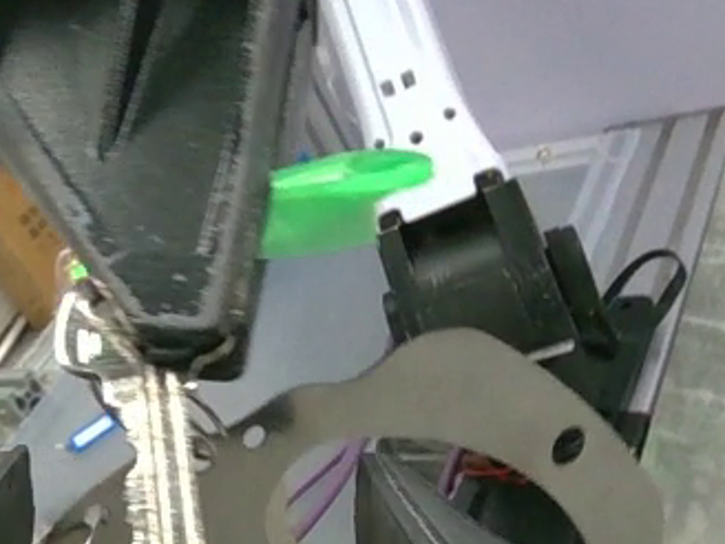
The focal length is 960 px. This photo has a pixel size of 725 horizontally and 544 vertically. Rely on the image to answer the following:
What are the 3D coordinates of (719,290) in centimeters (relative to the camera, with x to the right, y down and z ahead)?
(19.3, 1.2, 55.6)

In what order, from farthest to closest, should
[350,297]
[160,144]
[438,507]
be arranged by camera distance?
[350,297]
[160,144]
[438,507]

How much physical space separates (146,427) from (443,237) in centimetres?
31.0

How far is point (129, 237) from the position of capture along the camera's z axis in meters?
0.134

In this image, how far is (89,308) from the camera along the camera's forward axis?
138mm

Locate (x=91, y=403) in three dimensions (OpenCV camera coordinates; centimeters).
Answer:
(-21.7, 10.5, 74.1)

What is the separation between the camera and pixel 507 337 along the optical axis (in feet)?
1.370

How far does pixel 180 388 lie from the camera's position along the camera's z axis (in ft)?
0.434

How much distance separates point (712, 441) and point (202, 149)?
39.3 centimetres

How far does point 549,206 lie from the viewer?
2.266 feet

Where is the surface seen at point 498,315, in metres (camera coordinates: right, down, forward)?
(0.056, 0.019, 0.417)

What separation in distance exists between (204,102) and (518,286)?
279mm

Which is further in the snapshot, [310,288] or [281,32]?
[310,288]

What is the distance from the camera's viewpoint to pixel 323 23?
0.470 m

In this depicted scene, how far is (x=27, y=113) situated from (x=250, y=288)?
50mm

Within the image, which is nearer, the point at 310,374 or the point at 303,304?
the point at 310,374

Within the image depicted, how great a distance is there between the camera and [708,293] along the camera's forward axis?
0.559 m

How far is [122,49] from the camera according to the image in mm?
149

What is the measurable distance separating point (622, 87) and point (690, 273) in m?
0.182

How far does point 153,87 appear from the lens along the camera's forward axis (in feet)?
0.495

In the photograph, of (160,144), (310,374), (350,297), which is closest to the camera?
(160,144)

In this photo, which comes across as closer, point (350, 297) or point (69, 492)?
point (69, 492)

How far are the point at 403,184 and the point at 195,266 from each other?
1.40 inches
